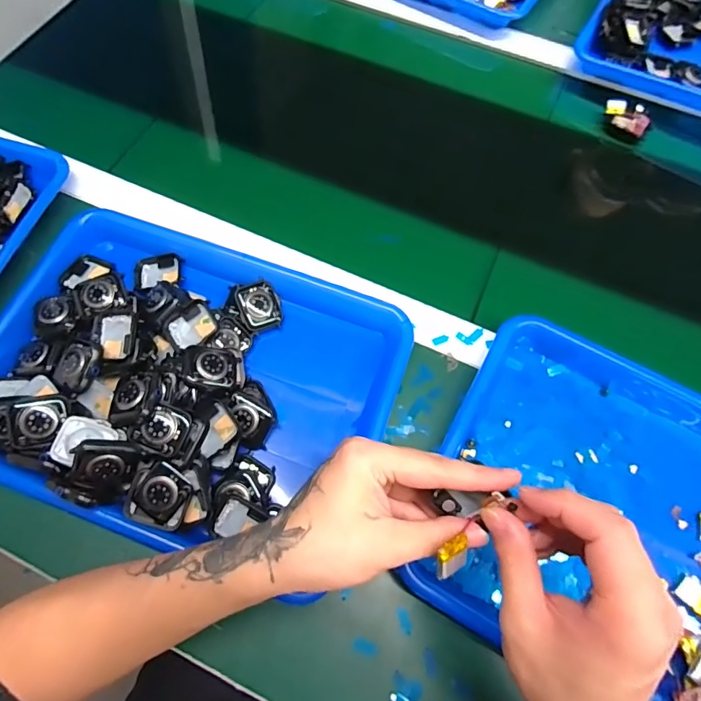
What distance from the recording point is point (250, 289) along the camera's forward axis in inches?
15.85

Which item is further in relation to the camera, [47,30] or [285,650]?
[47,30]

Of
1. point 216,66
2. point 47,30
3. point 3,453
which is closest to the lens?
point 3,453

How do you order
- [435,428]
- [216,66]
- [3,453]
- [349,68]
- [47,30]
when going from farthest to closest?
[216,66]
[349,68]
[47,30]
[435,428]
[3,453]

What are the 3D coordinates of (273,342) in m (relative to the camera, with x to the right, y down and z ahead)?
(-0.071, -0.006, 0.413)

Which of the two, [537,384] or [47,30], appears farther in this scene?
[47,30]

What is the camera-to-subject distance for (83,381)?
33.5 centimetres

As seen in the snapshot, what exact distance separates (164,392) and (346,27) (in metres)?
0.62

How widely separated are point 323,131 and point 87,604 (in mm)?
1115

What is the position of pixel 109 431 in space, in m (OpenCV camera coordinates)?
(-0.178, 0.060, 0.322)

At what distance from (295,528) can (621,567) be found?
0.492 feet

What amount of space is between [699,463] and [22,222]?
24.60 inches

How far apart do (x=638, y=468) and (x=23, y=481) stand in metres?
0.48

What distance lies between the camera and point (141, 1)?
0.66m

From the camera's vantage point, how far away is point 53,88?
0.58m

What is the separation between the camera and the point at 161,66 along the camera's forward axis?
2.416 feet

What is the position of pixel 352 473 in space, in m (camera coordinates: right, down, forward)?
(0.000, 0.066, 0.244)

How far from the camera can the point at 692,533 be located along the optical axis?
38.1 centimetres

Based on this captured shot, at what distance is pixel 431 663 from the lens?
0.33 m

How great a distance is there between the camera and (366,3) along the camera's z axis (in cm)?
66.0

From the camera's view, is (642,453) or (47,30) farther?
(47,30)

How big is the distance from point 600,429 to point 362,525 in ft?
0.86

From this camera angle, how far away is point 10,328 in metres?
0.36
